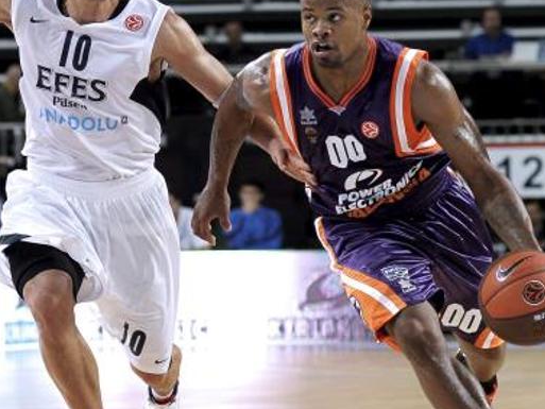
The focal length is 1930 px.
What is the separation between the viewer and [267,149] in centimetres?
726

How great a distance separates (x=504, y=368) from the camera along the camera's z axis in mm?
14770

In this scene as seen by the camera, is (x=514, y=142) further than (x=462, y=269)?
Yes

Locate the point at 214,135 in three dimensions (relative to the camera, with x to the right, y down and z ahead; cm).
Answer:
(-23, -27, 744)

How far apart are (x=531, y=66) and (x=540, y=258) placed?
13787mm

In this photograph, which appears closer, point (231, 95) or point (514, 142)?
point (231, 95)

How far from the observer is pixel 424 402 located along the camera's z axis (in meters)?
11.6

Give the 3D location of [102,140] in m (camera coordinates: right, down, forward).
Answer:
(-0.66, -0.25, 7.46)

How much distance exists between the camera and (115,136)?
7.47 metres

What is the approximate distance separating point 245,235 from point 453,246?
36.1 feet

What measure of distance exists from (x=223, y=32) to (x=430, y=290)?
16.3m

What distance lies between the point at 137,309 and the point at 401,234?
1092 mm

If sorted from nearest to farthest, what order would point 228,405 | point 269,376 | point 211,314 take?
point 228,405 → point 269,376 → point 211,314

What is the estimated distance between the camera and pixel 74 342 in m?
7.14

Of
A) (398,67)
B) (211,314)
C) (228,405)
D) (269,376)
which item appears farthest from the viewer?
(211,314)

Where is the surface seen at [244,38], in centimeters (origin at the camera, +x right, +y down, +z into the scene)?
(-32, -192, 2236)

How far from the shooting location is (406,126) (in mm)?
7122

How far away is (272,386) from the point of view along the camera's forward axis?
43.0 ft

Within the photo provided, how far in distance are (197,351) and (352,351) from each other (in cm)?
142

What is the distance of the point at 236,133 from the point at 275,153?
0.36m

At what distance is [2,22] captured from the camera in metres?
7.98

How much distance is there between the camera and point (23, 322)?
663 inches

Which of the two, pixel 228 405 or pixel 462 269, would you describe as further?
pixel 228 405
